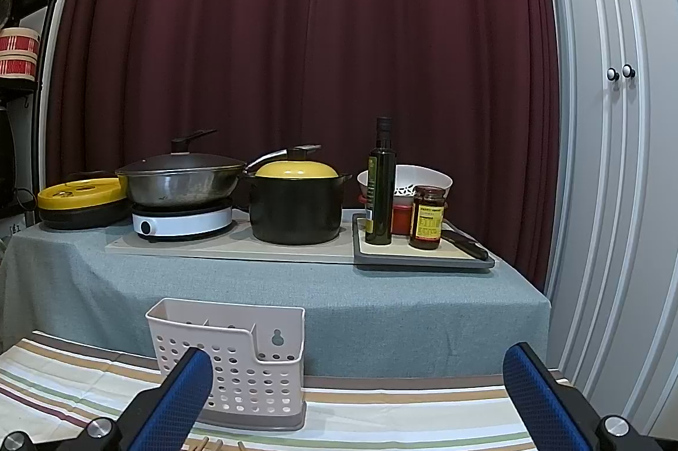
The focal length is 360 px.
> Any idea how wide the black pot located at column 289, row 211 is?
~14.1 centimeters
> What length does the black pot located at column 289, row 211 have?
~21.0 centimeters
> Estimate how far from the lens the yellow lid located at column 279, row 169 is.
~73.8 centimeters
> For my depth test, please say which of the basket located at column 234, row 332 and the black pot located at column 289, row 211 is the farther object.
the black pot
